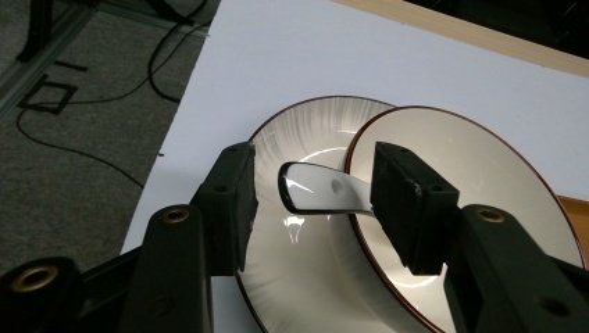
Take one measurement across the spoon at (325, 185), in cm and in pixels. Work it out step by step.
True span: about 1.7 cm
Edge pixels: (325, 212), (326, 167)
Span in the image = sqrt((326 - 325)^2 + (212 - 167)^2) = 45 px
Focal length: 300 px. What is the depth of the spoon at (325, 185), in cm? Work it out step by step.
Depth = focal length * true span / span in the image = 300 * 1.7 / 45 = 11.3 cm
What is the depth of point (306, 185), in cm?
10.4
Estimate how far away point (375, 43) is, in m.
0.313
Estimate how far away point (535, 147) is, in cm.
28.7
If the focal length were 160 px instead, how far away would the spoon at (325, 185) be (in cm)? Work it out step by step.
Depth = focal length * true span / span in the image = 160 * 1.7 / 45 = 6.0 cm
